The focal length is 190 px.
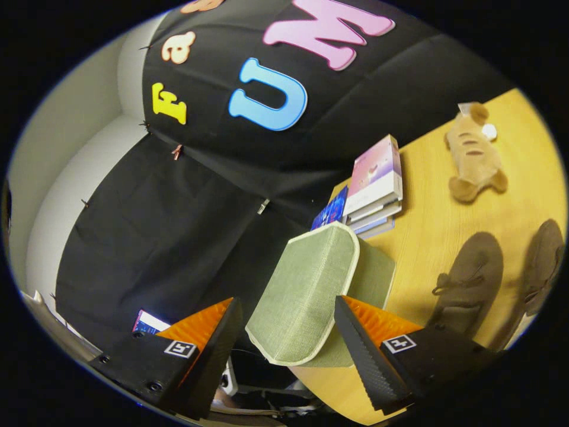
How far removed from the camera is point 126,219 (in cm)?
97.4

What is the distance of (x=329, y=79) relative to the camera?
0.475 meters

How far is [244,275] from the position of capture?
101.6 cm

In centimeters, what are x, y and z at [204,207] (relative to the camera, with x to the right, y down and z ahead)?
(-50.5, -4.8, 115.1)

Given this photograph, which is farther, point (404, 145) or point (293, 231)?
point (293, 231)

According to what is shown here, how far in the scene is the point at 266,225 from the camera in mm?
1175

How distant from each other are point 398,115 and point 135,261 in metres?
1.492

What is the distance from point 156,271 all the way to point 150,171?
33.30 inches

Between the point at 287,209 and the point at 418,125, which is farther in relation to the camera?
the point at 287,209

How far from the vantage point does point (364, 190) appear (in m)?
0.434

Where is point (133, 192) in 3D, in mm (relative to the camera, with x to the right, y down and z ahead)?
(-1081, -186, 1073)

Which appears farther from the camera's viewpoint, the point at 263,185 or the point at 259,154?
the point at 263,185

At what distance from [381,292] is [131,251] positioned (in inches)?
49.93

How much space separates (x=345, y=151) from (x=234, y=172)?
0.746 meters

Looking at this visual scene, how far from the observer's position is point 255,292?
3.244 ft

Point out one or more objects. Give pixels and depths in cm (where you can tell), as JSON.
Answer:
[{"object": "tan plush toy", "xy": [473, 154]}, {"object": "storage box", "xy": [319, 290], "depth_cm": 26.0}, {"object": "wooden table", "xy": [437, 237], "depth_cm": 27.0}]

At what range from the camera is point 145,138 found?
130.0 centimetres

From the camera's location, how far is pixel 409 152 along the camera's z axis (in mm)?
489
